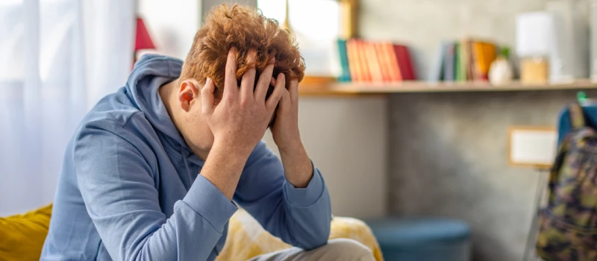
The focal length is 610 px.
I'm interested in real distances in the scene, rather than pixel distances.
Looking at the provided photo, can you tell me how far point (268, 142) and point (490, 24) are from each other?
54.8 inches

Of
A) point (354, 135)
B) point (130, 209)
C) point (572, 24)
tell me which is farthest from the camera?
point (354, 135)

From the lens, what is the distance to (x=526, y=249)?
303 cm

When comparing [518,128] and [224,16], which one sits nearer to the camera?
[224,16]

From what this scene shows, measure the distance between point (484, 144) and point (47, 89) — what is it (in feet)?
7.40

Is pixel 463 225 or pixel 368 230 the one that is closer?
pixel 368 230

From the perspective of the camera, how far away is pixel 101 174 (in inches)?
43.8

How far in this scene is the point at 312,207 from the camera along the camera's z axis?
4.37 feet

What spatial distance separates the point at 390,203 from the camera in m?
3.70

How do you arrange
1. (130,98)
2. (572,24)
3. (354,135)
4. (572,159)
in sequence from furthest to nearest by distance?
(354,135), (572,24), (572,159), (130,98)

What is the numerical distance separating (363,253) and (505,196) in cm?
216

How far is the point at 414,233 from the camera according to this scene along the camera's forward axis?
9.20ft

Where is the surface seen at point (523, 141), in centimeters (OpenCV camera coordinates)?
(112, 5, 305)

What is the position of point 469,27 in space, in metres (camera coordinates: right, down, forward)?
(0.92, -0.56, 3.29)

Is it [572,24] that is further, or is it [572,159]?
[572,24]

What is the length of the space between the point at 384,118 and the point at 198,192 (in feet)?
8.65

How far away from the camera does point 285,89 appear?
3.89 feet

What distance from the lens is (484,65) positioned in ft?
9.93

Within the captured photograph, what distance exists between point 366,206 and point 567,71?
1.31 meters

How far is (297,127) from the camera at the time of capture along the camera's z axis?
1289 mm

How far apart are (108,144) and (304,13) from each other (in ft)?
7.06

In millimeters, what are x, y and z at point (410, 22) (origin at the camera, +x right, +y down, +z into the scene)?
(637, -612, 3467)

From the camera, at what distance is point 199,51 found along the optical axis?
1159mm
